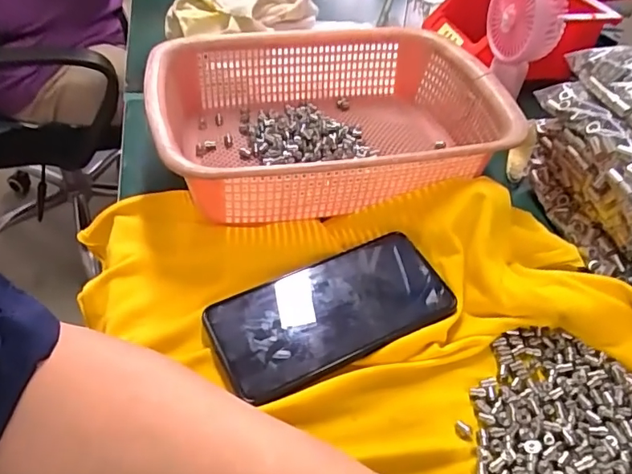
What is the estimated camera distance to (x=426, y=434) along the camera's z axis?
30.3cm

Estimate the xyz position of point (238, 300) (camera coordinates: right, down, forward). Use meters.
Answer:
(-0.053, 0.043, 0.342)

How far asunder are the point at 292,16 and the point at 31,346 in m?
0.54

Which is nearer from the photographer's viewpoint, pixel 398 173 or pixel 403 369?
pixel 403 369

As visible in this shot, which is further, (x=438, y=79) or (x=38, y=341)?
(x=438, y=79)

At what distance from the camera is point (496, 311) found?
1.171 feet

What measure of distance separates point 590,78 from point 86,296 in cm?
41.1

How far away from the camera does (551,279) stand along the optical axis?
1.189 ft

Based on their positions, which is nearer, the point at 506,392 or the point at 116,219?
the point at 506,392

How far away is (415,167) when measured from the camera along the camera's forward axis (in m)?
0.39

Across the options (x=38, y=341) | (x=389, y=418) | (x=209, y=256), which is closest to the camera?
(x=38, y=341)

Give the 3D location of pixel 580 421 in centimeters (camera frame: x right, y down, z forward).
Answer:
(16.1, 11.3, 30.7)

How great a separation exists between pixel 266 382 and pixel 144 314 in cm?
10.2

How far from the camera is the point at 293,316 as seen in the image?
1.905 ft

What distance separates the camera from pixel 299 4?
2.129 ft

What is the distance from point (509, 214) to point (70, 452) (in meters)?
0.33

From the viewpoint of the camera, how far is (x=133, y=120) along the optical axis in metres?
0.51

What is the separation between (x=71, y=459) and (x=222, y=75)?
0.40 meters

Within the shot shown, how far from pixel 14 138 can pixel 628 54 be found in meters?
1.06

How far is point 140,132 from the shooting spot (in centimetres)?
49.5

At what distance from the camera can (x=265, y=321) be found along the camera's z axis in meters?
0.33

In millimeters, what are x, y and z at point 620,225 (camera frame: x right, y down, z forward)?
(219, -8, 372)

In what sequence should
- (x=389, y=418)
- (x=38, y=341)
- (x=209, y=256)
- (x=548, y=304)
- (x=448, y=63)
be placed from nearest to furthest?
(x=38, y=341) < (x=389, y=418) < (x=548, y=304) < (x=209, y=256) < (x=448, y=63)
